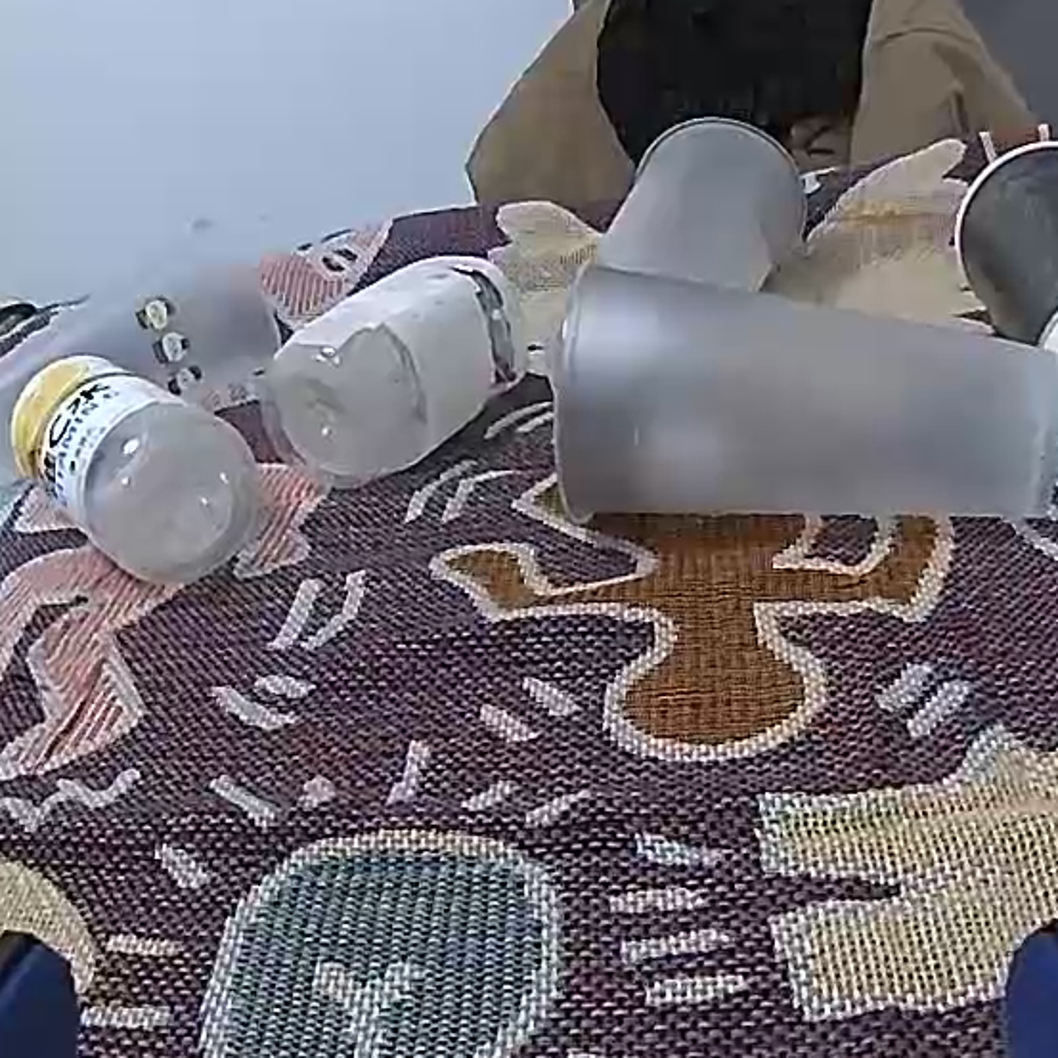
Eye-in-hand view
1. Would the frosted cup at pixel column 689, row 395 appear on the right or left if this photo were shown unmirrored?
right
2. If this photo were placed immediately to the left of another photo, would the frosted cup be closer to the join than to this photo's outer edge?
yes
